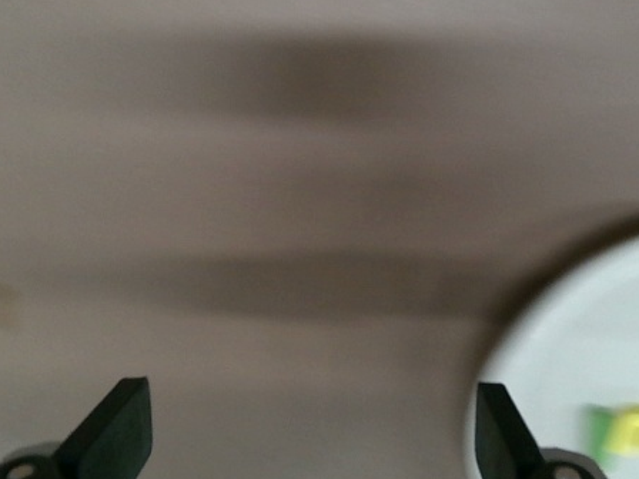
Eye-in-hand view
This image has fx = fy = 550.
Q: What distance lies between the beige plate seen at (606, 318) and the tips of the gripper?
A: approximately 14.3 cm
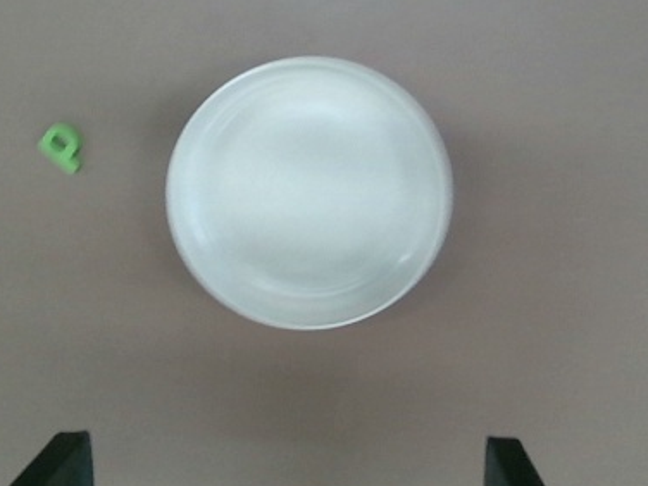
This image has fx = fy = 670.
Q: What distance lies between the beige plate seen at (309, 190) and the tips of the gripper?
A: approximately 33.6 cm
